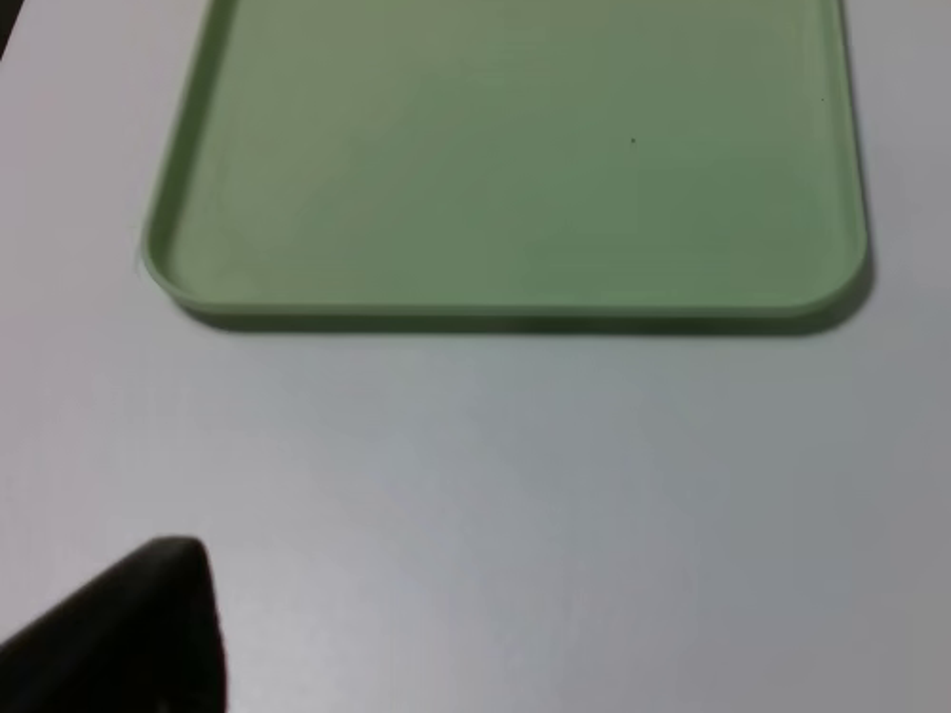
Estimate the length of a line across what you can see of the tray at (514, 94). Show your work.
Physical size ≈ 26.0 cm
Edge pixels: (183, 97), (851, 97)
Size in the image = 851 - 183 = 668 px
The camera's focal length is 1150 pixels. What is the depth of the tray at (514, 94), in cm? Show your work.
Depth = focal length × physical size / size in the image = 1150 × 26.0 / 668 = 44.8 cm
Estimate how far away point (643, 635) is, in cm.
34.8
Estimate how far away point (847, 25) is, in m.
0.474
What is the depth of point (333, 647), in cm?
35.1
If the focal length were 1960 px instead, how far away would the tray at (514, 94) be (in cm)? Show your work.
Depth = focal length × physical size / size in the image = 1960 × 26.0 / 668 = 76.3 cm
